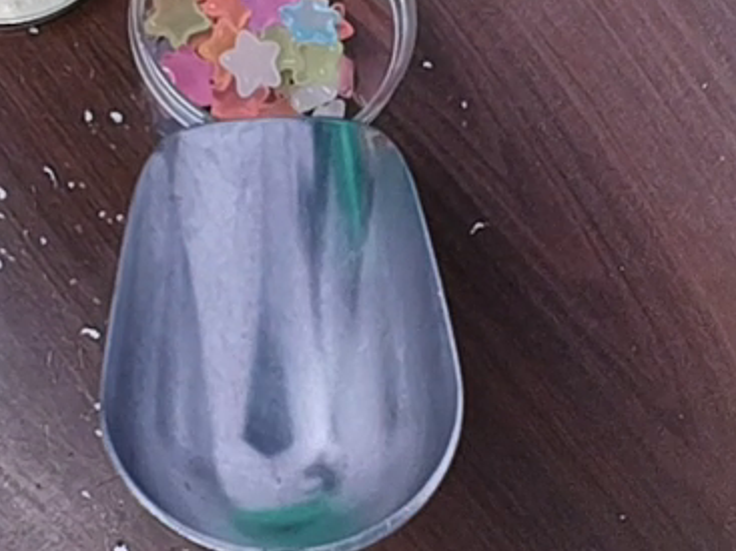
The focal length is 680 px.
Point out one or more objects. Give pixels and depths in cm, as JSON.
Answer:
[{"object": "metal scoop", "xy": [279, 335], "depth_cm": 11.2}]

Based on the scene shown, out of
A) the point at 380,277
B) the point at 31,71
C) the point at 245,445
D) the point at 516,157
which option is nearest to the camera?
the point at 245,445

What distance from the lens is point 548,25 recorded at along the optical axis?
0.926 feet

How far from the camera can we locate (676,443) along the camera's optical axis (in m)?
0.300

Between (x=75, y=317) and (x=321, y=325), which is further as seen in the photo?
(x=75, y=317)

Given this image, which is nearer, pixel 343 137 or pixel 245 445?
pixel 245 445

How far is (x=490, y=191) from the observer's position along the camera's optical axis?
26.7cm

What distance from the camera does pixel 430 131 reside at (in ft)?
0.851

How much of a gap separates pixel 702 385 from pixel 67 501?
28.5 cm

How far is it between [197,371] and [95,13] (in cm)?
17.1

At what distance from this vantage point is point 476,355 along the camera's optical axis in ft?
0.864

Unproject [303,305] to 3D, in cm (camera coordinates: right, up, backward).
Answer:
(-1.1, -0.5, -11.6)

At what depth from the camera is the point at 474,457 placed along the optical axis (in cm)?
26.2

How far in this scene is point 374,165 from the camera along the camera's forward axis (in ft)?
0.455

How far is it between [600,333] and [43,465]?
228 millimetres

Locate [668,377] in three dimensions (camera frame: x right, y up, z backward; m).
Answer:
(0.142, -0.049, -0.299)

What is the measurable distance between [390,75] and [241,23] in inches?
1.97

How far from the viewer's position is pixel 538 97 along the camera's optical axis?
0.278 m
